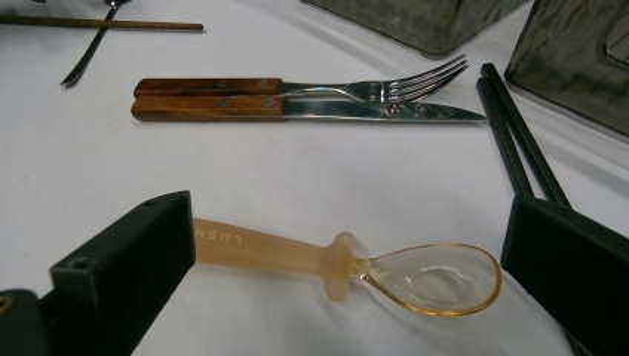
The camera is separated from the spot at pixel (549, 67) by 0.156m.
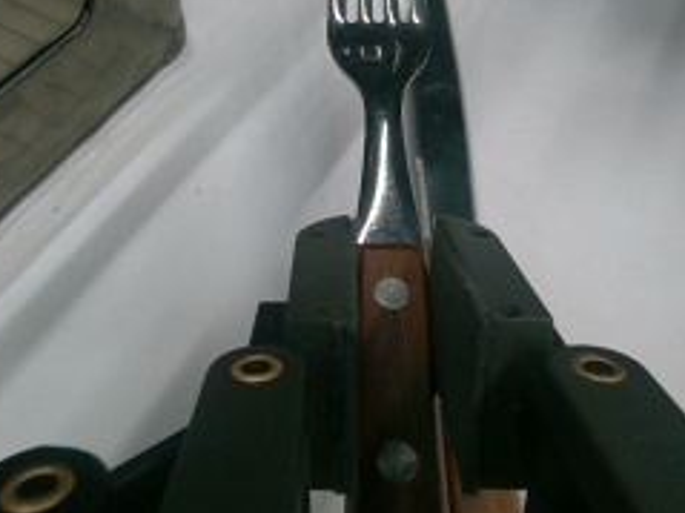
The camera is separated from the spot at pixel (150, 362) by 0.133m.
